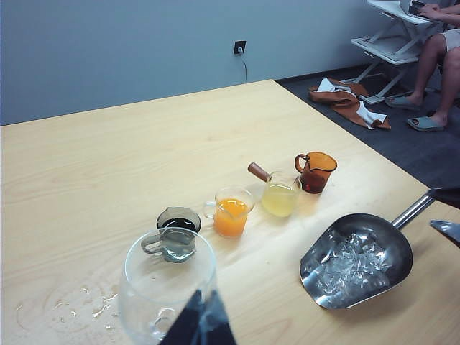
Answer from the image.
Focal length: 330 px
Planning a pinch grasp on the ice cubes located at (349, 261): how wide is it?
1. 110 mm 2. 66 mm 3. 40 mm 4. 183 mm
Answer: 1. 110 mm
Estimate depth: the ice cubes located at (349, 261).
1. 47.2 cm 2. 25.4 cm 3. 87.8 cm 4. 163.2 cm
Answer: 1. 47.2 cm
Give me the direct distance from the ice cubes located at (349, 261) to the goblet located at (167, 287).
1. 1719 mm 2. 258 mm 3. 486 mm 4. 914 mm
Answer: 2. 258 mm
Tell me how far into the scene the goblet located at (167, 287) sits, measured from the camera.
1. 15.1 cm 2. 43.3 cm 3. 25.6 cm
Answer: 2. 43.3 cm
